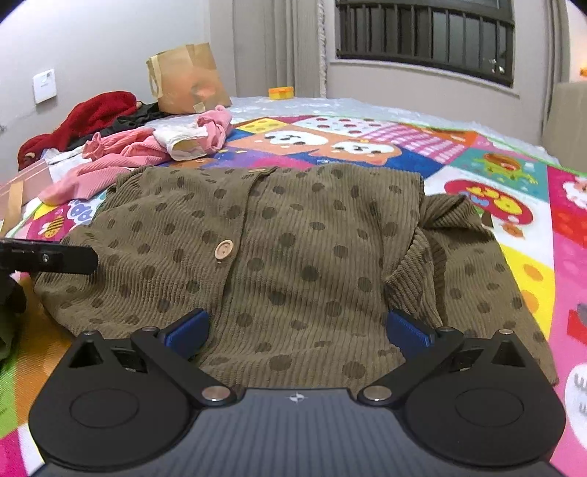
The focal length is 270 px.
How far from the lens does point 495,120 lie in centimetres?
137.7

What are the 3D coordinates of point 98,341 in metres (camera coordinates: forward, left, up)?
(0.068, 0.064, -0.030)

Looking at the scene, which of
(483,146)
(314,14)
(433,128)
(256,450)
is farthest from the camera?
(314,14)

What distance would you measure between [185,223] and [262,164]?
0.674 ft

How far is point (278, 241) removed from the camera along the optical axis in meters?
0.157

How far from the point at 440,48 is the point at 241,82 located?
1578mm

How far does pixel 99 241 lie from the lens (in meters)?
0.163

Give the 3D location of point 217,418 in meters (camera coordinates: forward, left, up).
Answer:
(0.048, 0.017, -0.035)

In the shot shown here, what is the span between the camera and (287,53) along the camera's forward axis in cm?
188.5

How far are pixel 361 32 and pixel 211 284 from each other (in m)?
2.418

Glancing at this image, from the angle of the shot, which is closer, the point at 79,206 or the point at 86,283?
the point at 86,283

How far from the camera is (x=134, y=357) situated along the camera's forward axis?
0.072 m

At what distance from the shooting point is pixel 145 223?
184 mm

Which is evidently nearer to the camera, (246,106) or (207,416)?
(207,416)

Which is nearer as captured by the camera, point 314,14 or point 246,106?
point 246,106

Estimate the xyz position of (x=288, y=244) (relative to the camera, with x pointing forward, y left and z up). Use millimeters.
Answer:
(155, 4, 3)

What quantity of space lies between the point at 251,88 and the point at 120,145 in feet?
6.161

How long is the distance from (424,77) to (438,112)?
280 millimetres

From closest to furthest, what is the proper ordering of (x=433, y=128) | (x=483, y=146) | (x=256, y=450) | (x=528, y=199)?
(x=256, y=450) < (x=528, y=199) < (x=483, y=146) < (x=433, y=128)

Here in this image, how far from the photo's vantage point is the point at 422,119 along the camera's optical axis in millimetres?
750

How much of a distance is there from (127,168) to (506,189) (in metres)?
0.601

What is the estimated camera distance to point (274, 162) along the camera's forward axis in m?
0.363

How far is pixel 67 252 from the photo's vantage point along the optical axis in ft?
0.414
